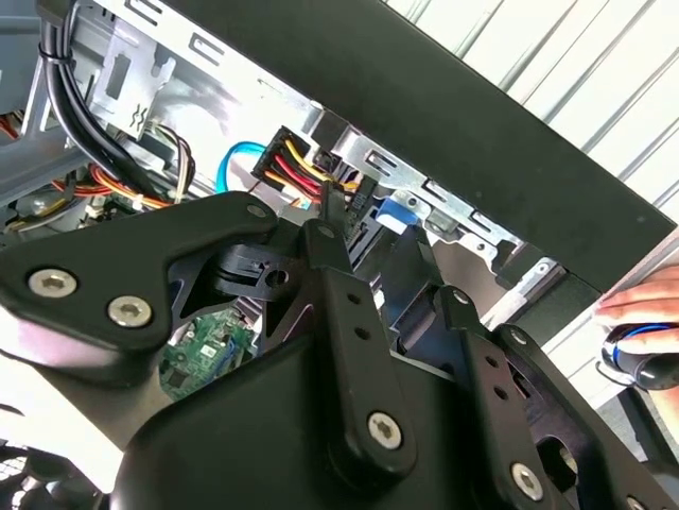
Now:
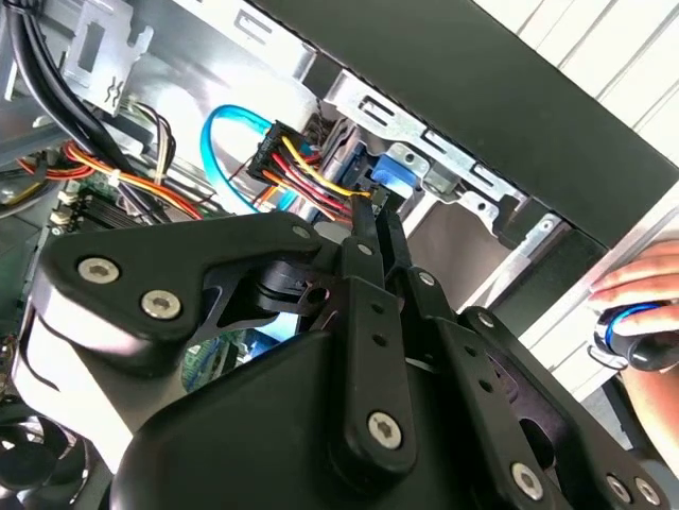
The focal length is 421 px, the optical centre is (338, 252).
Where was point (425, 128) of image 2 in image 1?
[426, 178]
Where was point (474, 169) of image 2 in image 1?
[473, 216]
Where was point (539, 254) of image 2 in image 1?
[535, 294]
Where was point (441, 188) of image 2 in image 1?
[444, 227]
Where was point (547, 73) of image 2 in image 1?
[543, 133]
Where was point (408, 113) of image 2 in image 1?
[410, 166]
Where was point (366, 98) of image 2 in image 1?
[370, 151]
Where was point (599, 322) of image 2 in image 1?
[608, 340]
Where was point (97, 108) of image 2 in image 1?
[122, 132]
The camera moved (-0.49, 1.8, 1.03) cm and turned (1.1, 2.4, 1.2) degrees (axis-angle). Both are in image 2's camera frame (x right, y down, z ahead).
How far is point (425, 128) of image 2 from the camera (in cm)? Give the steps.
Same point in image 1: (426, 178)
Lens distortion: small
Corrected for the turn = (426, 178) rotated by (-1.1, -2.4, -1.2) degrees = (406, 185)
Parallax in y = 185 - 128 = 57 px
Pixels from centre = 185 - 252 = -67 px
Depth = (focal length * move down - pixels from centre * move ahead) / parallax = (421 * 1.8 - (-67) * 1.03) / 57 = (757.8 - (-69.01)) / 57 = 826.81 / 57 = 14.5 cm
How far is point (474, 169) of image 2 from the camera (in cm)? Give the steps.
Same point in image 1: (473, 216)
Lens distortion: small
Corrected for the turn = (473, 216) rotated by (-1.1, -2.4, -1.2) degrees = (453, 222)
Parallax in y = 222 - 169 = 53 px
Pixels from centre = 222 - 252 = -30 px
Depth = (focal length * move down - pixels from centre * move ahead) / parallax = (421 * 1.8 - (-30) * 1.03) / 53 = (757.8 - (-30.9)) / 53 = 788.7 / 53 = 14.9 cm
